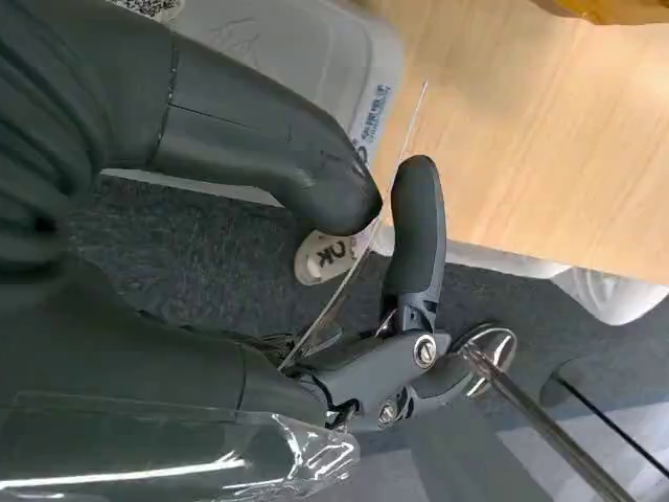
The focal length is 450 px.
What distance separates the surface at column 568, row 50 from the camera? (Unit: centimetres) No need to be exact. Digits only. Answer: 25
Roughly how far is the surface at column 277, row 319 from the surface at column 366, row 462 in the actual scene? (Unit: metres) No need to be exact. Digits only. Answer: 0.81
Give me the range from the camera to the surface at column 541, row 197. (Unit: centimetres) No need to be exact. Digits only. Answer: 30
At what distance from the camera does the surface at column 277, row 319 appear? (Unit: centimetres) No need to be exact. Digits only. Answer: 116
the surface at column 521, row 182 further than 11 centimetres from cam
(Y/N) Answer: Y
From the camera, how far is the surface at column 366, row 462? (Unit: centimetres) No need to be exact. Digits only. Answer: 164
